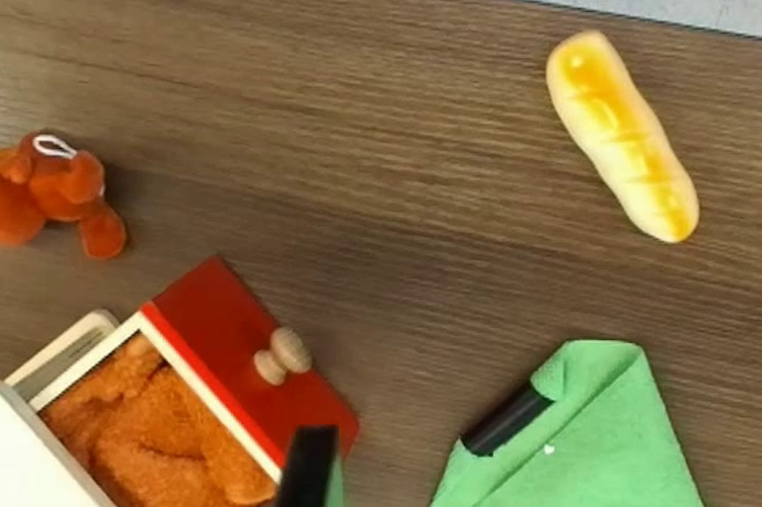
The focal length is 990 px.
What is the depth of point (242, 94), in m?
0.463
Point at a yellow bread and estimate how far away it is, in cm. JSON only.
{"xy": [613, 126], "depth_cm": 41.0}
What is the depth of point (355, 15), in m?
0.442
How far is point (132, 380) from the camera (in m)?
0.442
